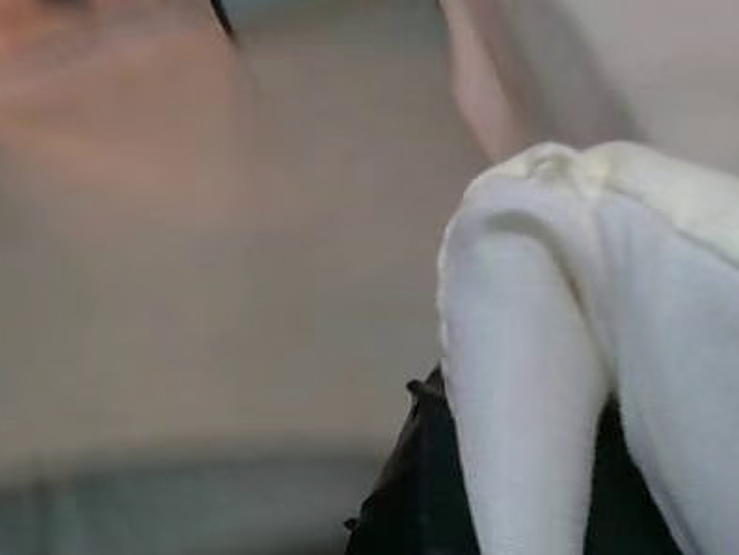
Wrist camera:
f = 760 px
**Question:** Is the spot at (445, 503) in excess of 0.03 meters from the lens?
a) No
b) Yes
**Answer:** b

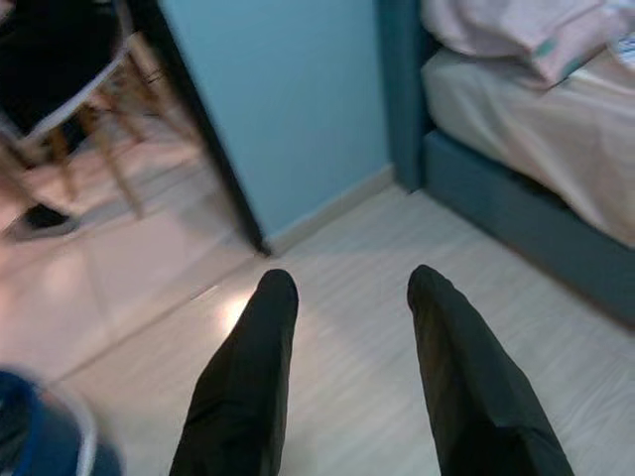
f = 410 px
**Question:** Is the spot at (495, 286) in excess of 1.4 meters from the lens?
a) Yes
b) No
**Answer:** b

